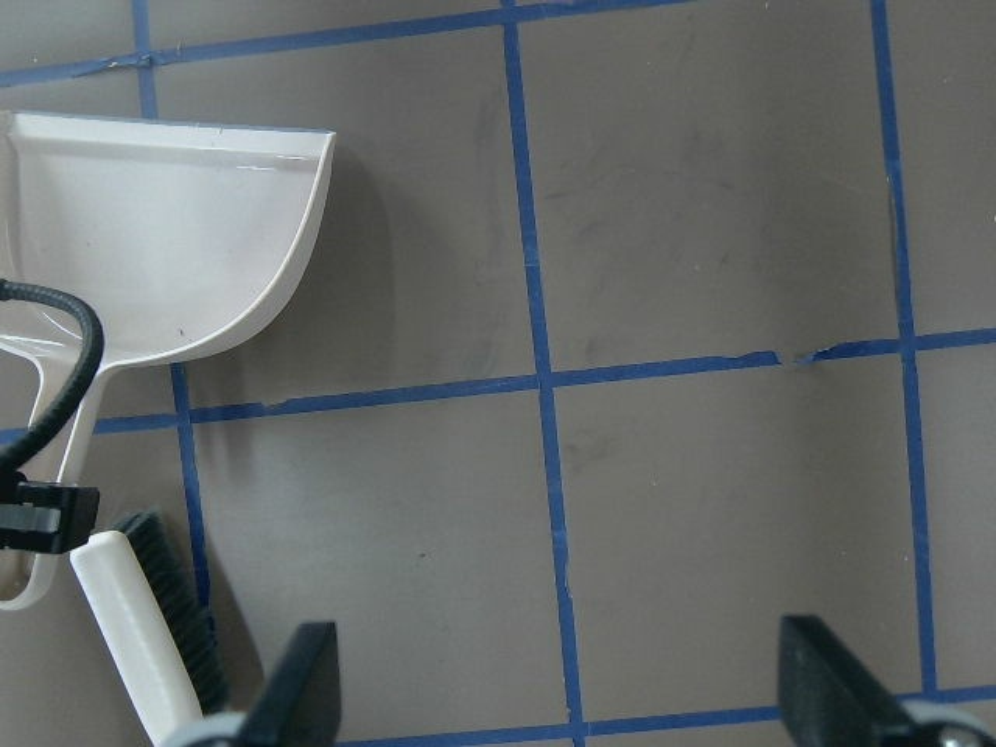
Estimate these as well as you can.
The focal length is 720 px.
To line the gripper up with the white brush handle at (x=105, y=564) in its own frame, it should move 0.251 meters left and 0.081 meters down.
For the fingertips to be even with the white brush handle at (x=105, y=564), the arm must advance 0.266 meters.
